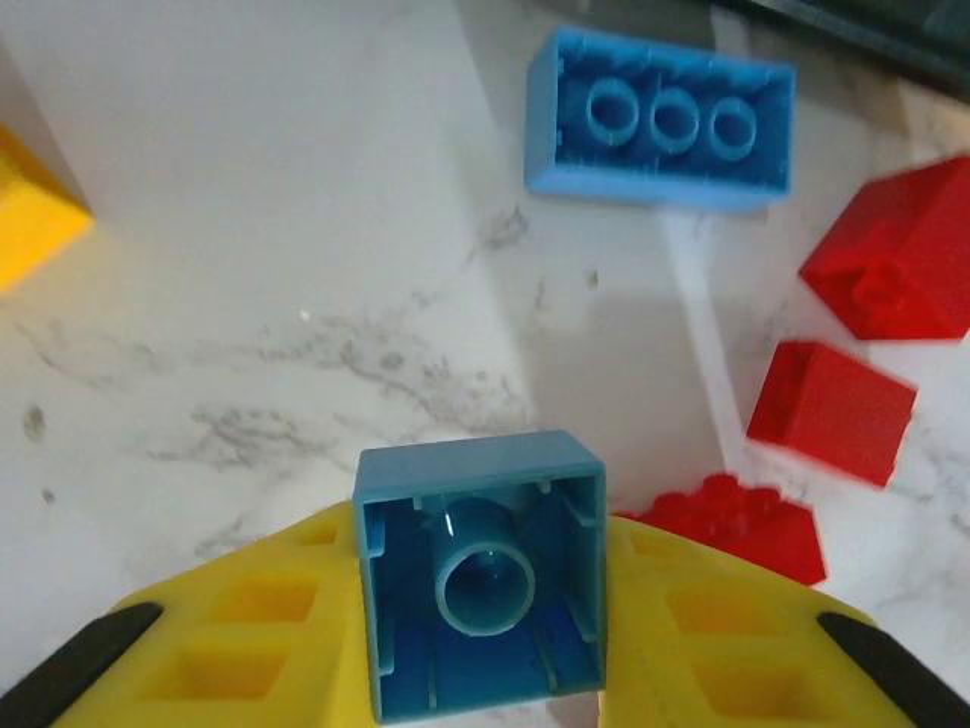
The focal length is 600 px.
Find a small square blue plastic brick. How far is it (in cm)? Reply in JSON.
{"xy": [482, 546], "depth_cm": 7.5}
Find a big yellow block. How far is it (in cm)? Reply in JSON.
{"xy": [41, 219], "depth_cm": 11.3}
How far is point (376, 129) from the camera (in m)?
0.14
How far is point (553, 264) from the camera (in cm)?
15.6
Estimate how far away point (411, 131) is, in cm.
14.6
